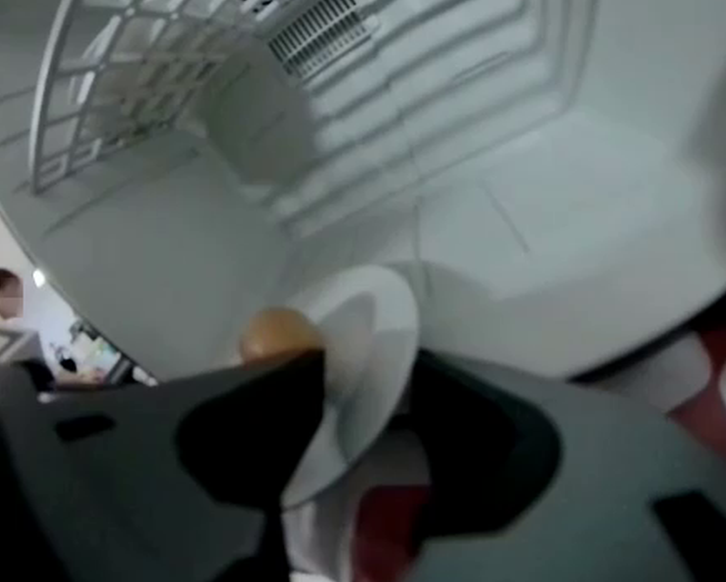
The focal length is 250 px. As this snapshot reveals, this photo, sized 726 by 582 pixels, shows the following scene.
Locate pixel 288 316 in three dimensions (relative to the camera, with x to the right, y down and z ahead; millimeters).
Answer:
(-43, 16, 146)

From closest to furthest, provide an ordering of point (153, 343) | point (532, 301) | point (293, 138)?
1. point (532, 301)
2. point (153, 343)
3. point (293, 138)

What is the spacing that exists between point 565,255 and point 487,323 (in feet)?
0.17

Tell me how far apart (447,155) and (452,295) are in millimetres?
153

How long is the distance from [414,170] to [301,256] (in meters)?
0.15

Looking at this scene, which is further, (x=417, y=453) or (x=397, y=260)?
(x=397, y=260)

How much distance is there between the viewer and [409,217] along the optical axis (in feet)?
0.66

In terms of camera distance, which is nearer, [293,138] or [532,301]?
[532,301]

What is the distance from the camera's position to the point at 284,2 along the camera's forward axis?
0.341 ft

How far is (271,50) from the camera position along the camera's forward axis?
0.492 ft

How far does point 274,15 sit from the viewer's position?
11.7 centimetres

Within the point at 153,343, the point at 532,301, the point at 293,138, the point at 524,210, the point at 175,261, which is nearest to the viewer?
the point at 532,301

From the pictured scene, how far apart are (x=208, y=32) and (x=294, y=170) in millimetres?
152

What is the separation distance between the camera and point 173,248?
176mm

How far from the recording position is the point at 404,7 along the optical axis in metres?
0.12

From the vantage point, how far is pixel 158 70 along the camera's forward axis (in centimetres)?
9.3

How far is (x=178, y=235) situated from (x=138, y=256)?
0.132 feet

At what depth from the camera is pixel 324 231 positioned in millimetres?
272

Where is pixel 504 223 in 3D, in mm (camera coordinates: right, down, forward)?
(87, -38, 137)

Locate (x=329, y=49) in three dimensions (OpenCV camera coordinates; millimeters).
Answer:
(-29, -202, 149)

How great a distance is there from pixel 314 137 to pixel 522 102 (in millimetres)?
200

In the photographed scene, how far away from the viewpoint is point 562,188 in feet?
0.40

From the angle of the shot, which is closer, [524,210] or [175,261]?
[524,210]
